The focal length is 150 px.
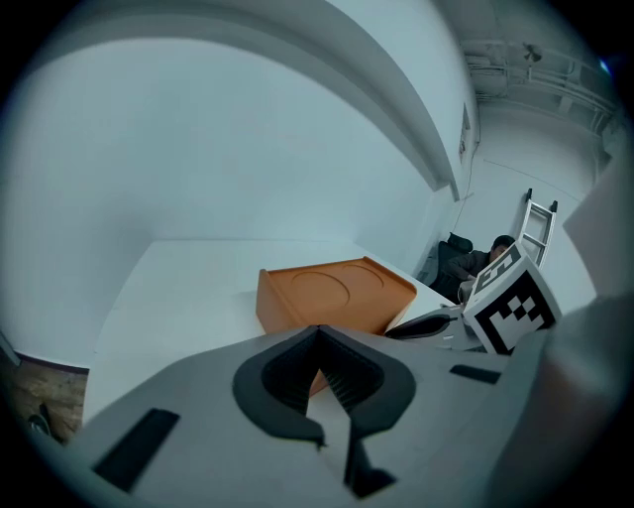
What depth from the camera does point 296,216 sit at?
521 millimetres

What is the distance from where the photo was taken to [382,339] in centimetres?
8.0

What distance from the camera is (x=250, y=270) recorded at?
0.32 m

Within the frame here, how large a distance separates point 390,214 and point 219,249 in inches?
36.06

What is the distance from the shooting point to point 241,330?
0.593 feet

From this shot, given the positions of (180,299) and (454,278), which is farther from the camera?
(454,278)

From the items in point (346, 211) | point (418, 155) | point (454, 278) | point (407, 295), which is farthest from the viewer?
point (454, 278)

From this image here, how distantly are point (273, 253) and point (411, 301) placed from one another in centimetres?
35.6

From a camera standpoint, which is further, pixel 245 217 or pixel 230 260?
pixel 245 217

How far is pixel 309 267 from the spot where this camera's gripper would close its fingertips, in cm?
13.2

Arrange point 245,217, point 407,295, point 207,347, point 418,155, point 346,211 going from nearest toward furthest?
point 207,347 → point 407,295 → point 245,217 → point 346,211 → point 418,155

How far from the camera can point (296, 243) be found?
539 mm

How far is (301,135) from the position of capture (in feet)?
1.32

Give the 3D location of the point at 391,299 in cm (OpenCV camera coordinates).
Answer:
(11.9, 7.4, 21.9)

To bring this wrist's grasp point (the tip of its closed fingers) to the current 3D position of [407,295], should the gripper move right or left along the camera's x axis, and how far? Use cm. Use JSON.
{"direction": "right", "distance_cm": 15.4}

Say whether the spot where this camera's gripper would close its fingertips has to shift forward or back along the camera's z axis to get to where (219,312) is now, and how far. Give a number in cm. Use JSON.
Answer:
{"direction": "forward", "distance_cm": 8.5}

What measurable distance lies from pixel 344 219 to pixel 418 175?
0.79 metres

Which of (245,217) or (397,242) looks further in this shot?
(397,242)

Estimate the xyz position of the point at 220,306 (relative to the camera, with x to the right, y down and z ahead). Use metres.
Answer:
(-0.153, 0.084, 0.205)

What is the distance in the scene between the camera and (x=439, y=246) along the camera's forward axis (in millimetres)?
1395

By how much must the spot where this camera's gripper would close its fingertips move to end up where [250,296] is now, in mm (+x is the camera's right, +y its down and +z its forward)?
(-127, 23, 137)

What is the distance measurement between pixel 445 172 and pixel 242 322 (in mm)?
1635

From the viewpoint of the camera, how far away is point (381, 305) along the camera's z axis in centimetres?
19.8

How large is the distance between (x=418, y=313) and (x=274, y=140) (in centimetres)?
62.2

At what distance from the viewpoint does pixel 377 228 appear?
84.9cm

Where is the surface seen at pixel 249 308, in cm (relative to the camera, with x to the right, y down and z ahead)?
(-11.0, 8.9, 22.2)

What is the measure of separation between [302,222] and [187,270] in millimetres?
393
